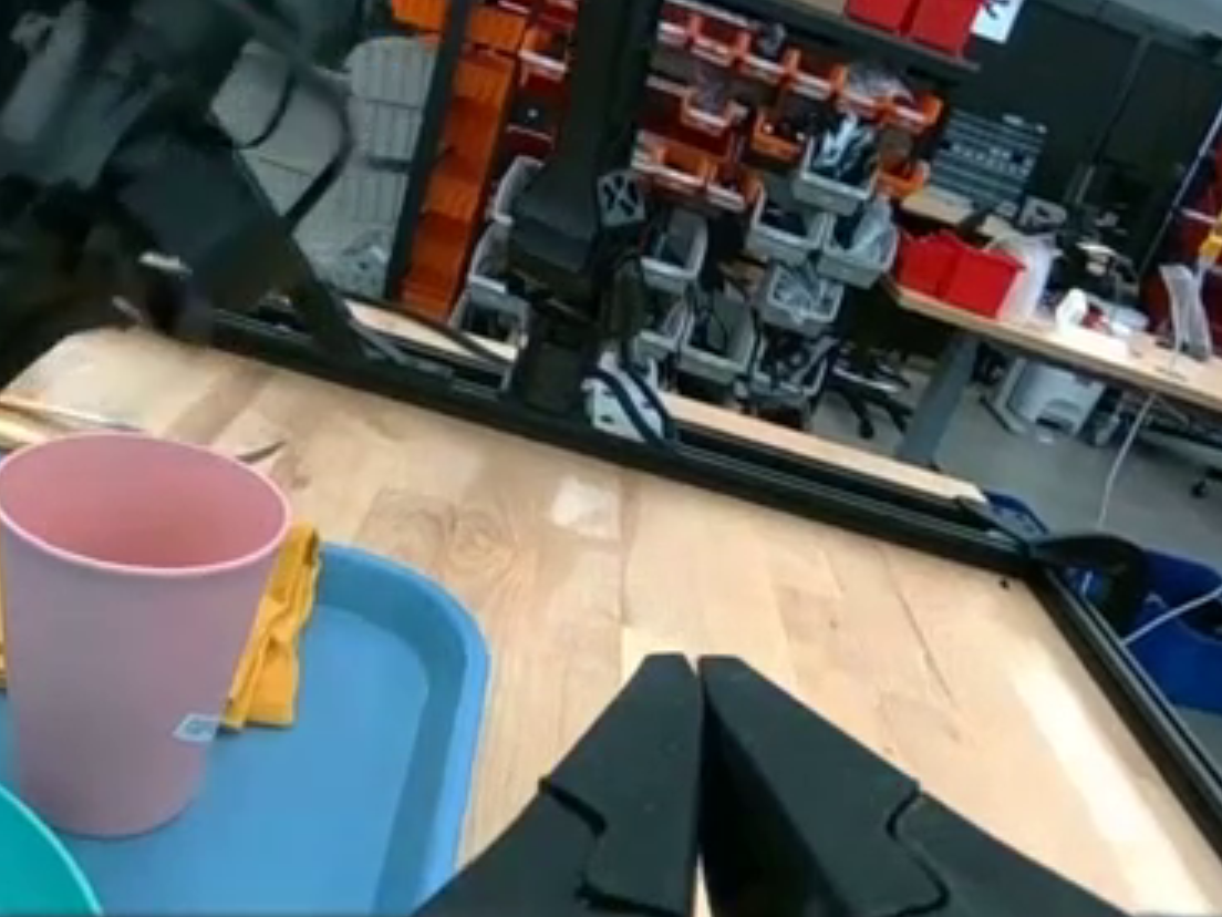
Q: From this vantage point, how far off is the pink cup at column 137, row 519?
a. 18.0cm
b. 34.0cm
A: b
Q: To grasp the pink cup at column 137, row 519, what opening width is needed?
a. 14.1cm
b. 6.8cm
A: b
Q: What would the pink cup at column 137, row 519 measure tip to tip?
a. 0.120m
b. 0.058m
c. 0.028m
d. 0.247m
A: a
